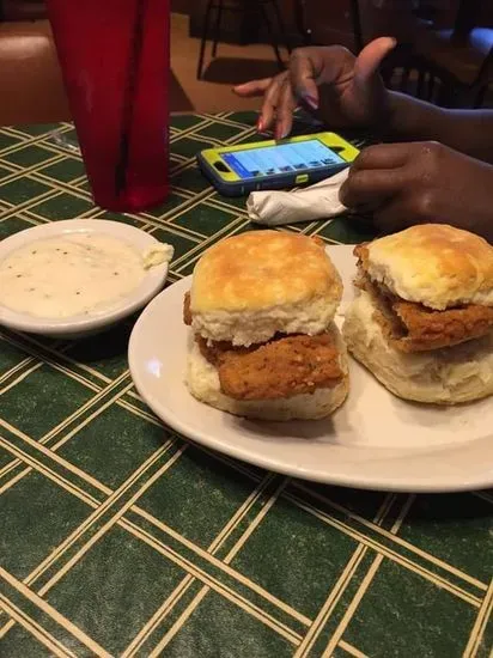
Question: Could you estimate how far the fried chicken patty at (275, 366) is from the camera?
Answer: 20.5 inches

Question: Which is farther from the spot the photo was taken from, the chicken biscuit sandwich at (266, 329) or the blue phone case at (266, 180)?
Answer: The blue phone case

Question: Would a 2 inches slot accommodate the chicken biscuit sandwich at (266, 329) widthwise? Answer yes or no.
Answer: No

